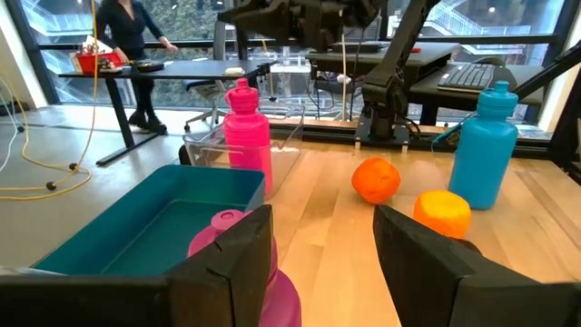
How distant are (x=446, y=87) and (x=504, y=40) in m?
2.71

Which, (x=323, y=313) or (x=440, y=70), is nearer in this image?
(x=323, y=313)

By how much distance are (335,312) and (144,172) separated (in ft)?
8.20

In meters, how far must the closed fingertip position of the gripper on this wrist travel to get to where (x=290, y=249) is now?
0.30

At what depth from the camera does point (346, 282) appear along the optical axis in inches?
13.61

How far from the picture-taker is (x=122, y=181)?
2.31m

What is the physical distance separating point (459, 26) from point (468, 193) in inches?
122.66

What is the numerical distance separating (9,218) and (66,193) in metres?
0.34

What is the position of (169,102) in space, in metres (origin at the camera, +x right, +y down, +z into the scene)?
(-1.539, -0.798, 3.639)

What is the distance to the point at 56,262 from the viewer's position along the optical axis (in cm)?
31.4

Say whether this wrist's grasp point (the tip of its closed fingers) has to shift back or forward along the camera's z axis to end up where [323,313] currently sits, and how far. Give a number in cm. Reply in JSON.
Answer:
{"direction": "forward", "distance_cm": 20.0}

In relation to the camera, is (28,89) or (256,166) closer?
(256,166)

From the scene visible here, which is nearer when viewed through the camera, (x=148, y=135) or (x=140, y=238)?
(x=140, y=238)

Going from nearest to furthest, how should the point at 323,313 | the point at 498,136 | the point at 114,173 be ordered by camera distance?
1. the point at 323,313
2. the point at 498,136
3. the point at 114,173

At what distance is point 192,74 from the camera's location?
2061 millimetres

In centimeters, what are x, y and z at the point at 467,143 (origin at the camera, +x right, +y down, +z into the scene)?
(26.3, -3.4, 44.0)

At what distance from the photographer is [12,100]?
138.27 inches

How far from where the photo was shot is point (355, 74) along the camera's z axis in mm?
1093

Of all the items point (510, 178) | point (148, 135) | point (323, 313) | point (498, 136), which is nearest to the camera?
point (323, 313)

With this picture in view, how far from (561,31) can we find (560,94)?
60.6 centimetres

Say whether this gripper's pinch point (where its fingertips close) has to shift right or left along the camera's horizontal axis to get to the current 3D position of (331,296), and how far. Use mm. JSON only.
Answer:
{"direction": "right", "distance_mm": 33}

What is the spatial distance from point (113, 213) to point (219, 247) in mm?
390

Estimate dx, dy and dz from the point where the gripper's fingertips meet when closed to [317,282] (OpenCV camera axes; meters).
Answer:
(0.018, 0.119, 0.237)

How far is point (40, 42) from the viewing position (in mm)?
3572

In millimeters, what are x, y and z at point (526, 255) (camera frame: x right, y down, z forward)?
(301, 115, 376)

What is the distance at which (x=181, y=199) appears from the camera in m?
0.51

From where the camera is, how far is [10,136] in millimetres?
3194
